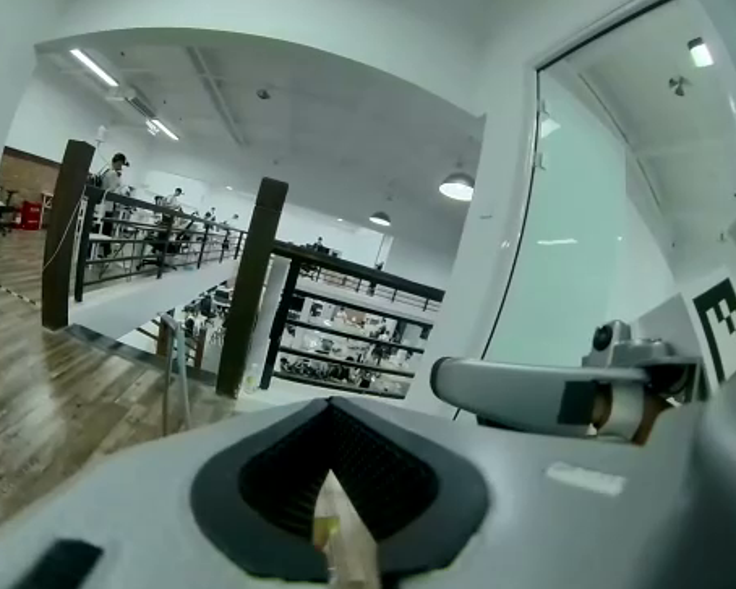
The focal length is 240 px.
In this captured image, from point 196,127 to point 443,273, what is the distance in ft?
24.925

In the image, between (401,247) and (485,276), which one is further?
(401,247)

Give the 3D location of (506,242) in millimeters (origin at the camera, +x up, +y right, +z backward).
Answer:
(235, 661, -1101)

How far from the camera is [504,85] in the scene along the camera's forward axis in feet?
3.770

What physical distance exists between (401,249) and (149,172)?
7037 millimetres

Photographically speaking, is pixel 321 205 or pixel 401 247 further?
pixel 401 247

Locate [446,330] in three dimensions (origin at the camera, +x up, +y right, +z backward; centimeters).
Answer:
(-19.6, 43.3, -134.4)

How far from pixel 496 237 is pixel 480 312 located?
0.369 m

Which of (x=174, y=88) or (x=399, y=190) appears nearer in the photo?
(x=174, y=88)

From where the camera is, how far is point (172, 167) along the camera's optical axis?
14.765 feet

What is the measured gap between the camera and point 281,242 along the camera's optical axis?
48.89 inches

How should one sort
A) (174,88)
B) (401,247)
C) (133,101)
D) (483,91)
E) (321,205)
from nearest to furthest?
(483,91) < (133,101) < (174,88) < (321,205) < (401,247)

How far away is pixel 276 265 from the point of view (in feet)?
4.428

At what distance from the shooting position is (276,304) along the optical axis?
145.0cm

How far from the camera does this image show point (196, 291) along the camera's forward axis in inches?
139.42

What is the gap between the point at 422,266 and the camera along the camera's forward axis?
22.130ft

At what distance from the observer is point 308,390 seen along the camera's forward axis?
1515mm

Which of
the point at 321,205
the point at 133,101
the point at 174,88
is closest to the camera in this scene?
the point at 133,101

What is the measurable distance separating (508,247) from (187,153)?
22.709 feet

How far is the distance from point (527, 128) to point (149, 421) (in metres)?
2.377

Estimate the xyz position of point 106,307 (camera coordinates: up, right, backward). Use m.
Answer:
(-0.153, -2.179, -1.364)

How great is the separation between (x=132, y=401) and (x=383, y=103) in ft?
14.191

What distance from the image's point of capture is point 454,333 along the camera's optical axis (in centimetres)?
127.5
